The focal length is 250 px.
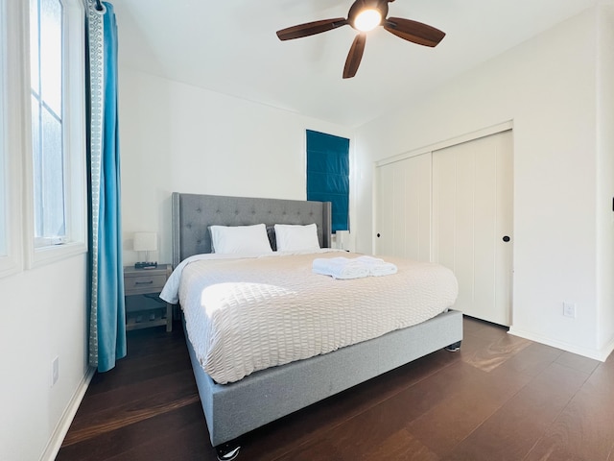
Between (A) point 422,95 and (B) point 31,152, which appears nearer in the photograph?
(B) point 31,152

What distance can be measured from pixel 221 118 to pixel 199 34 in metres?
1.02

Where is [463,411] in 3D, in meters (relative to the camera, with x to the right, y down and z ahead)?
(0.86, 0.99, 1.37)

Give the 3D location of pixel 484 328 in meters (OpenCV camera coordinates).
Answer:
(1.78, 0.99, 2.52)

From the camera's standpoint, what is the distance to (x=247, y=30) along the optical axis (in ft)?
6.97

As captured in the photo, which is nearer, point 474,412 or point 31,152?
point 31,152

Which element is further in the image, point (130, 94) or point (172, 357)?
point (130, 94)

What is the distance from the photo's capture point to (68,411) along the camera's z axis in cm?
130

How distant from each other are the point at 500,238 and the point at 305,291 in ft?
7.84

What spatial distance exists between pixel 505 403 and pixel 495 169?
2.16 meters

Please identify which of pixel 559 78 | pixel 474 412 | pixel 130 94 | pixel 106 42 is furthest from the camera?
pixel 130 94

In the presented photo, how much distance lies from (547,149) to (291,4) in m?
2.41

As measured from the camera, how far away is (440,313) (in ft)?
6.29

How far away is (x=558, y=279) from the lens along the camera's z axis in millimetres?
2096

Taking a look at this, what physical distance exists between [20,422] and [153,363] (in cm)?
104

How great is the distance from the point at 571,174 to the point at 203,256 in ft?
10.5

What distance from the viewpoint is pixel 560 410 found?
137 centimetres

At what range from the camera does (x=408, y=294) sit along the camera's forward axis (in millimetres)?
1634

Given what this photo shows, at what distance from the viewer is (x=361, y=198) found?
4.23 meters

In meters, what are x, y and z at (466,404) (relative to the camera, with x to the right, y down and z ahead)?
(0.90, 0.98, 1.42)

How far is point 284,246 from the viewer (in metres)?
3.04

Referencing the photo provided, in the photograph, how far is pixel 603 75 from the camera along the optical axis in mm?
1965

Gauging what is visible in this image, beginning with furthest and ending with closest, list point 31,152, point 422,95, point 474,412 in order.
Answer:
point 422,95
point 474,412
point 31,152
